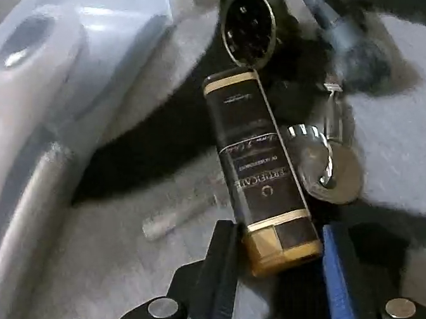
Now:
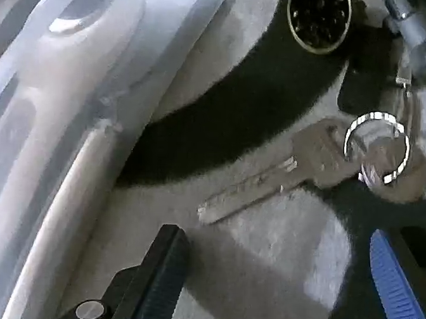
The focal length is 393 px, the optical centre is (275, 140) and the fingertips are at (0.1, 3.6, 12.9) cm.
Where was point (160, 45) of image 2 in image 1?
[105, 74]
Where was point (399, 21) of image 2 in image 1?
[329, 31]
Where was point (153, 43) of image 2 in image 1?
[98, 72]
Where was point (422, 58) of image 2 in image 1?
[349, 64]
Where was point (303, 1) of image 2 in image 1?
[236, 22]
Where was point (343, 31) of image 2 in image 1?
[269, 46]
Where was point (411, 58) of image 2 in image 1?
[340, 65]
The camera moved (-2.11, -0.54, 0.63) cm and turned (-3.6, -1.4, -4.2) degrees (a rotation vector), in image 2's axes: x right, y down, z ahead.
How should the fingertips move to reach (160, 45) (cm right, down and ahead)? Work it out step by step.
Same point in image 1: (105, 74)
Lens distortion: too large to triangulate
Depth by eye ≈ 15.0 cm
Right of the camera ≈ -4.7 cm
Down from the camera ≈ -3.8 cm
From the fingertips = (right, down, depth) − fingertips = (-4.7, -3.8, 15.0) − (0.1, 3.6, 12.9) = (-4.8, -7.4, 2.1) cm
Between the fingers? no
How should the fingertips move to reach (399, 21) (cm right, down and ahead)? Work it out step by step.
Same point in image 1: (329, 31)
Lens distortion: too large to triangulate
Depth by eye ≈ 15.1 cm
Right of the camera ≈ 5.1 cm
Down from the camera ≈ -4.9 cm
From the fingertips = (right, down, depth) − fingertips = (5.1, -4.9, 15.1) − (0.1, 3.6, 12.9) = (5.0, -8.5, 2.2) cm
Between the fingers? no
